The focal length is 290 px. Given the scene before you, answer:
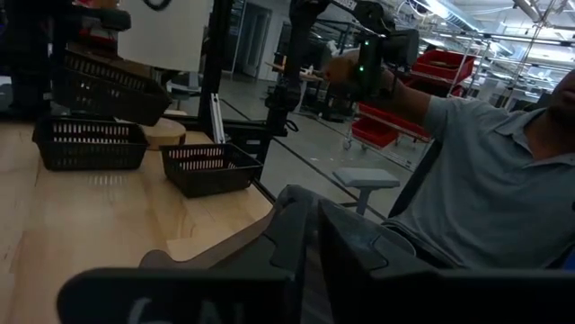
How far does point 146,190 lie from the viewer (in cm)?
47.1

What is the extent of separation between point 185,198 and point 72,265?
19.2 centimetres

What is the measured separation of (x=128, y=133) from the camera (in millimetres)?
565

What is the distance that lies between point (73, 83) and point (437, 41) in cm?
514.0

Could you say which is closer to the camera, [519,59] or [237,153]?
[237,153]

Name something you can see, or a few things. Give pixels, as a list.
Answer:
- grey shirt (485, 171)

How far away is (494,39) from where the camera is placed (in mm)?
4177

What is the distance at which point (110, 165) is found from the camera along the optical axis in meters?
0.471

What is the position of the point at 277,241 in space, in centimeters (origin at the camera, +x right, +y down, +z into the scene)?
(-0.3, 1.9, 7.1)

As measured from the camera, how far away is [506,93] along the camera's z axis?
12.842ft

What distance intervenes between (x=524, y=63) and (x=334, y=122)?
2761mm

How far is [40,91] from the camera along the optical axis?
0.582 m

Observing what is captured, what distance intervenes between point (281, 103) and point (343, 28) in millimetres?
3864

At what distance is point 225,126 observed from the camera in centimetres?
83.9

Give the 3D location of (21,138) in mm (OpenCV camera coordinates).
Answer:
(-480, -47, 514)

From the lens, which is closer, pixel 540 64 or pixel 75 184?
pixel 75 184

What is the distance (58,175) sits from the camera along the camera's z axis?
44.2 cm

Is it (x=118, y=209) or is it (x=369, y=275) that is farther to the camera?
(x=118, y=209)
